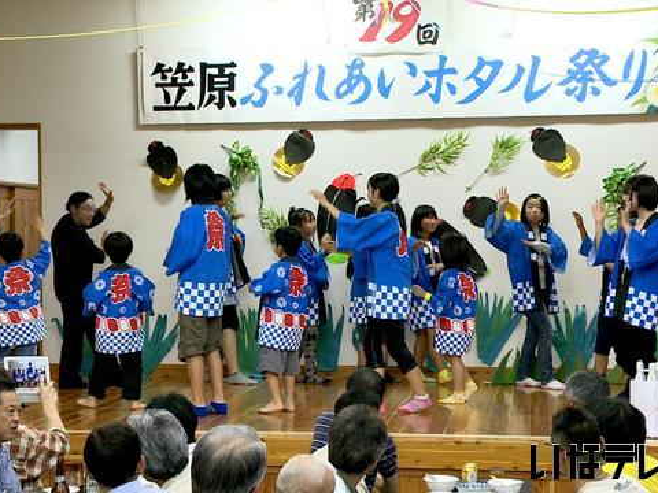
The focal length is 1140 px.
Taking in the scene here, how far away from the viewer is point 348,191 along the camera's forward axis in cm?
845

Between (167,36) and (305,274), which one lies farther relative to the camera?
(167,36)

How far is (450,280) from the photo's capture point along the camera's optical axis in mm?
7169

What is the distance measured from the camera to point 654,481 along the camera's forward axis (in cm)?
341

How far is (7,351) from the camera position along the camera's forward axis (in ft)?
22.8

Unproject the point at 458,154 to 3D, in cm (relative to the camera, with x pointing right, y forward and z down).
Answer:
(95, 837, -68)

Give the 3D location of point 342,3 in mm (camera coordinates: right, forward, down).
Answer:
(96, 8409, -1796)

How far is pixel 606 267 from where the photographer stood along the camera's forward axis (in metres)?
7.26

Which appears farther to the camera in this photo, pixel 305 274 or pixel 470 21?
pixel 470 21

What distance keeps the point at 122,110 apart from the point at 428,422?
3.88 meters

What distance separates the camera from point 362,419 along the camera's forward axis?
3.51 meters

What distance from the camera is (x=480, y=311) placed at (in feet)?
27.4

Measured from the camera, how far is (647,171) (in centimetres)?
812

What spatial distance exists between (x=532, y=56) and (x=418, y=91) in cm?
85

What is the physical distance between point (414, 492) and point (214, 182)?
2.12m

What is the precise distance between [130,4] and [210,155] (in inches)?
51.0

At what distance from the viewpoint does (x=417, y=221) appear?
8.04 meters

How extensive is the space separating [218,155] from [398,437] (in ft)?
11.8

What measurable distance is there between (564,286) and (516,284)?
57 centimetres

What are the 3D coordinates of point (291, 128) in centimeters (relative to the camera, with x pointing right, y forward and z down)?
(-28, 857, -89)

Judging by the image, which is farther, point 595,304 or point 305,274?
point 595,304
